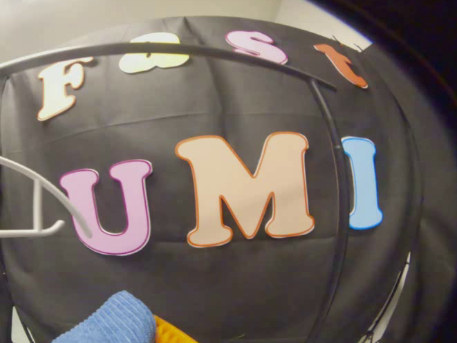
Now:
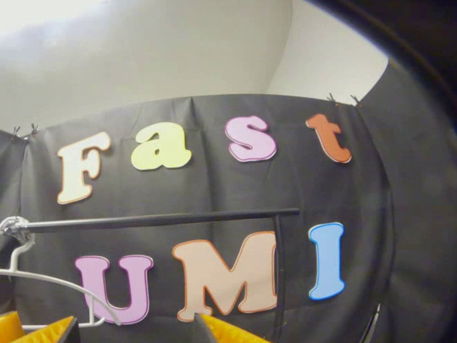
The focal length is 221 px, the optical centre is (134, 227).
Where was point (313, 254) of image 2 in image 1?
[348, 170]
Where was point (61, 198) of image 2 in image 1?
[41, 115]
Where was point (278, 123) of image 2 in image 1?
[284, 41]
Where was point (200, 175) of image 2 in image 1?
[203, 74]
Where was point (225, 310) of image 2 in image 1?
[249, 232]
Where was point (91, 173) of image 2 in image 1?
[74, 84]
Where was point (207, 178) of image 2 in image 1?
[210, 76]
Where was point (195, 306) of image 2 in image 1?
[210, 225]
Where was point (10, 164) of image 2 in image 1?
out of view
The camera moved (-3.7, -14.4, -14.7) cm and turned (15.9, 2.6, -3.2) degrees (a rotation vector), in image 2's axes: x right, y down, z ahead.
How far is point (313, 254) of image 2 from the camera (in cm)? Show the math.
Same point in image 1: (348, 170)
Lens distortion: too large to triangulate
Depth ≈ 58.6 cm
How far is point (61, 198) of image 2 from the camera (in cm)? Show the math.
Same point in image 1: (41, 115)
Lens distortion: too large to triangulate
Depth ≈ 90.2 cm
